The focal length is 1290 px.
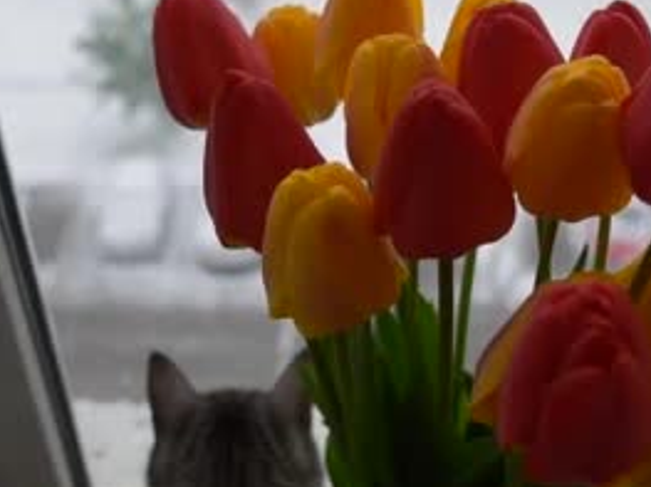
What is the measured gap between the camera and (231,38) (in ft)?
1.29

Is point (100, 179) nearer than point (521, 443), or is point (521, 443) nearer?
point (521, 443)

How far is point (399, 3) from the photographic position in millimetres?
397

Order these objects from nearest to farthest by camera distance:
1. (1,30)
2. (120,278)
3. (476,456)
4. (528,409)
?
1. (528,409)
2. (476,456)
3. (1,30)
4. (120,278)

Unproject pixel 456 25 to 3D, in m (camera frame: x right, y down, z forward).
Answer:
(0.04, -0.07, 0.41)

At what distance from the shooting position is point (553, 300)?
32 cm

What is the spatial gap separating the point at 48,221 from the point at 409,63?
1.49ft

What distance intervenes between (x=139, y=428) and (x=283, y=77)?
19.6 inches

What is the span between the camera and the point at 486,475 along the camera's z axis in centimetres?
44

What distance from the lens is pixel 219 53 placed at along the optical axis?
0.39 m

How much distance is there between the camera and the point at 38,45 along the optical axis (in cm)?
71

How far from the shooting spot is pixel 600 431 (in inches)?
12.5

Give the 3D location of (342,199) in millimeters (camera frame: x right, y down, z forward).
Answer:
(5, -12, 345)

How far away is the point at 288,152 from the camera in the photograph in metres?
0.37

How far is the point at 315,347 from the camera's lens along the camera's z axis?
1.42 ft

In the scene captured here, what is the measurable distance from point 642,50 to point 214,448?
0.39 meters

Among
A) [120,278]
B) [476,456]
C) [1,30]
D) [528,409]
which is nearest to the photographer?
[528,409]

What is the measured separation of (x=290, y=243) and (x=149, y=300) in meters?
0.49

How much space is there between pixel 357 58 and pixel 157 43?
67mm

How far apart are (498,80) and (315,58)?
2.9 inches

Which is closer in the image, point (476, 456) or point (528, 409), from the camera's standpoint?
point (528, 409)

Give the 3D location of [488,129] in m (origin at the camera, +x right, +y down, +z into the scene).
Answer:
(0.05, -0.03, 0.38)

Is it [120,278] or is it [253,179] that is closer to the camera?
[253,179]
